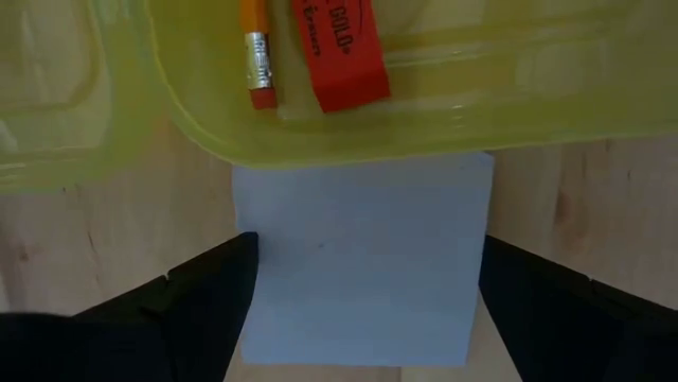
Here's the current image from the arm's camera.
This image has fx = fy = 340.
Judging from the image, how far is the pale blue notepad at x=360, y=229 from the orange pencil at x=254, y=53? A rough figure will do. Use a full sentence. Answer: The straight-line distance between the pale blue notepad at x=360, y=229 and the orange pencil at x=254, y=53 is 6 cm.
What's the spatial distance between the surface at x=619, y=311 and the surface at x=500, y=33? A rough figure will do. Use a full sentence. Answer: A string stretched from the surface at x=619, y=311 to the surface at x=500, y=33 would measure 7 cm.
In this photo, does the pale blue notepad at x=360, y=229 lie less than 26 cm from the point the shot was taken from? Answer: Yes
Is the distance from the camera to the surface at x=619, y=311 smaller than the distance from the camera to the surface at x=549, y=122? Answer: Yes
How far does the orange pencil at x=254, y=53 lie from the point of view of this shot? A rough figure will do. Use a full sentence. Answer: The range from the camera to the orange pencil at x=254, y=53 is 9 cm.
Report the depth value at the surface at x=157, y=235. A rough figure will do. Use a full sentence. Answer: The surface at x=157, y=235 is at a depth of 11 cm.
Is the surface at x=354, y=325 more than 20 cm from where the picture was taken? Answer: No
